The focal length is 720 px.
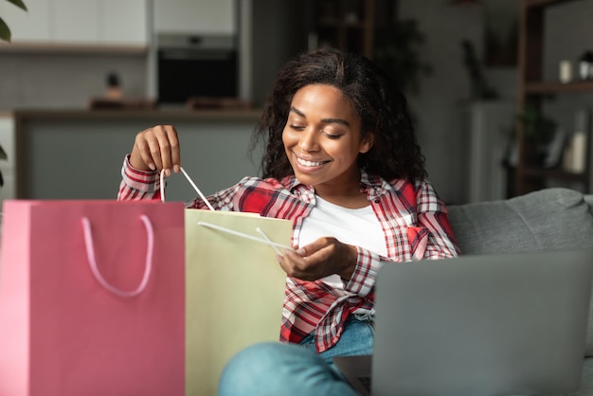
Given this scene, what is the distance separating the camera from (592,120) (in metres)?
4.43

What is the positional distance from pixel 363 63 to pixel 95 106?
2.77m

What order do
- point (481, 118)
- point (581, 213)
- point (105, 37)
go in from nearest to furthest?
point (581, 213), point (105, 37), point (481, 118)

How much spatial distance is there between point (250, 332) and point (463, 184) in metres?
6.61

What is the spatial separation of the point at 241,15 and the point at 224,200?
15.2 ft

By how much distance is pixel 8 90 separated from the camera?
602 cm

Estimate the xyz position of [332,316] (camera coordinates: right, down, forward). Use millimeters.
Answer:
(70, 235, 1426)

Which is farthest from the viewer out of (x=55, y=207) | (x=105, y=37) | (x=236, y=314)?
(x=105, y=37)

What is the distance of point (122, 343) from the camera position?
0.95m

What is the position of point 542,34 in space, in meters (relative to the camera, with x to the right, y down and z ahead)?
(1.58, -1.05, 4.63)

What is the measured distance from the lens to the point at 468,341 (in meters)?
1.00

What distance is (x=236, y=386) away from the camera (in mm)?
964

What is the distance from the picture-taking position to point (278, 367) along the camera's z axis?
956mm

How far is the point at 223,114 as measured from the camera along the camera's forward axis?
363cm

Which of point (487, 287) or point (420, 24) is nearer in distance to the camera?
point (487, 287)

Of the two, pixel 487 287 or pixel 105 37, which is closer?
pixel 487 287

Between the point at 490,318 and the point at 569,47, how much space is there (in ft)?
13.6

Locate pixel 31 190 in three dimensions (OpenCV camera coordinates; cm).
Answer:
(-128, -3, 349)

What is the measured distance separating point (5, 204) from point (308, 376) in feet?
1.46

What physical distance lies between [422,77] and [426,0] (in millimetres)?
762

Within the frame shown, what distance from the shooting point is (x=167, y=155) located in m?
1.30

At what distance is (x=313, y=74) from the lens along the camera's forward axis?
4.83 feet

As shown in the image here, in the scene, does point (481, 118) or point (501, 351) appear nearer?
point (501, 351)
